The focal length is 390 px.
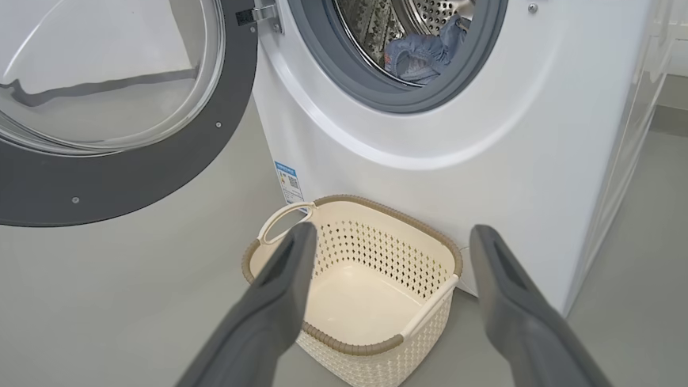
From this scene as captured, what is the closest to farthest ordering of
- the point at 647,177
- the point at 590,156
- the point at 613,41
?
the point at 613,41 → the point at 590,156 → the point at 647,177

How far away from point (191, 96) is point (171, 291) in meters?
0.363

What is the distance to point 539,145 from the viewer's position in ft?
1.242

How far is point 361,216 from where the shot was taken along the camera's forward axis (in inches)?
25.31

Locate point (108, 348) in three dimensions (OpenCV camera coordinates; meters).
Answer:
(-0.357, 0.236, 0.628)

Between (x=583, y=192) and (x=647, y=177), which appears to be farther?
(x=647, y=177)

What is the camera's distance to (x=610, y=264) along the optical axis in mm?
608

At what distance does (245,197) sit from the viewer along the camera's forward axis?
0.924 metres

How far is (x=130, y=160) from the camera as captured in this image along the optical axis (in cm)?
53.1

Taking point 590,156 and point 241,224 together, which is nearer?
point 590,156

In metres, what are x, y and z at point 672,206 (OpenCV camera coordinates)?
(0.642, 0.027, 0.691)

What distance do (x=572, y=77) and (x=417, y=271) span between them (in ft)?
1.209

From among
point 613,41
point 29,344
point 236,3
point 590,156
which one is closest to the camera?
point 613,41

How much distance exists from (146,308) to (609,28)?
0.751 m

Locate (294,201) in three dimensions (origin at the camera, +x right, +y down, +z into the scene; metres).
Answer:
(-0.099, 0.016, 0.813)

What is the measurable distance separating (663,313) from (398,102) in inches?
19.39

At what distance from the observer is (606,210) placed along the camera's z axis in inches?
17.32

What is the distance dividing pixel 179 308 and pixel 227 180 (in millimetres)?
389

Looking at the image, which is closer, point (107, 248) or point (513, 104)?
point (513, 104)

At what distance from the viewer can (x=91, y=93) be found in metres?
0.457

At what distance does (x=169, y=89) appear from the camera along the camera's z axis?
1.677 feet

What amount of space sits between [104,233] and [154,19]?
1.917ft

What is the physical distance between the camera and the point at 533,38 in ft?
1.127
